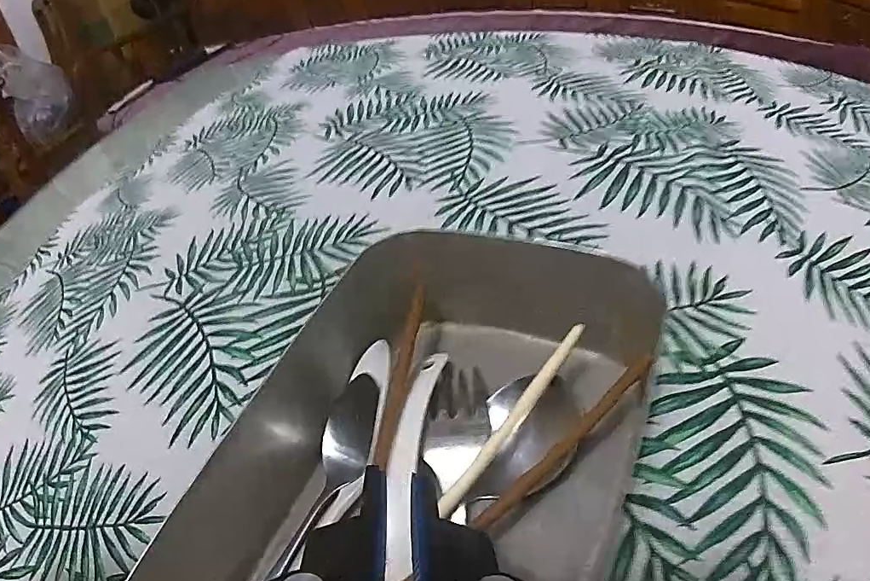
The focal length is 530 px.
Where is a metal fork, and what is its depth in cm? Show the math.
Pixel: (458, 413)
Edges: (428, 425), (488, 436)
Span in the image = sqrt((488 - 428)^2 + (436 - 425)^2) = 61 px
Physical span: about 2.3 cm
Depth = focal length * physical span / span in the image = 530 * 2.3 / 61 = 20.0 cm
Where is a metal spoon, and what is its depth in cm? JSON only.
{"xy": [345, 448], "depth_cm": 19.8}
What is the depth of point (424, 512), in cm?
10.4
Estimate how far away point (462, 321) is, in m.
0.241
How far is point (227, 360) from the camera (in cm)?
27.6
